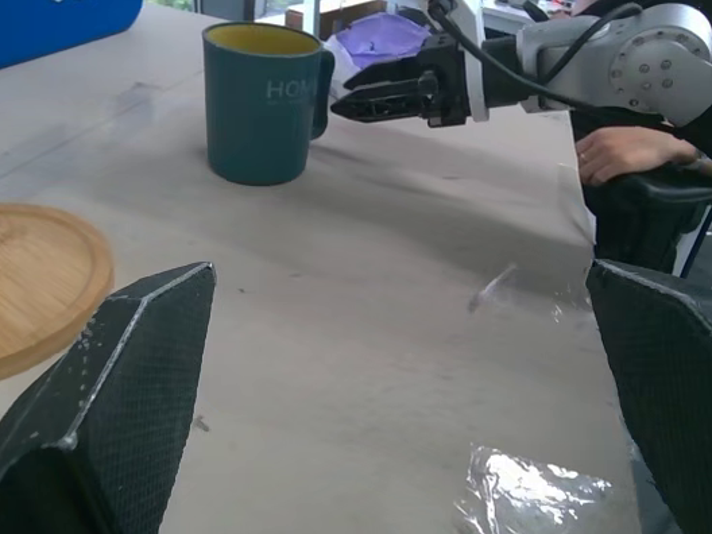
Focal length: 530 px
Q1. Tell me the distance from the viewpoint to pixel <366, 329>. (Unit: m) Just the number.
A1. 0.268

Q2. Tell me the distance from the viewpoint to pixel <573, 306>. (Unit: m) Just the number.
A2. 0.303

Q3. Tell me the distance from the viewpoint to pixel <449, 469>. (Unit: m) Just the number.
A3. 0.211

Q4. Tell me the distance from the viewpoint to pixel <479, 441>. (Unit: m) Just the number.
A4. 0.223

Q5. Tell me the distance from the viewpoint to pixel <93, 406>. (Unit: m) Just the number.
A5. 0.059

Q6. Tell me the distance from the viewpoint to pixel <561, 157>. (Unit: m) Just the number.
A6. 0.496

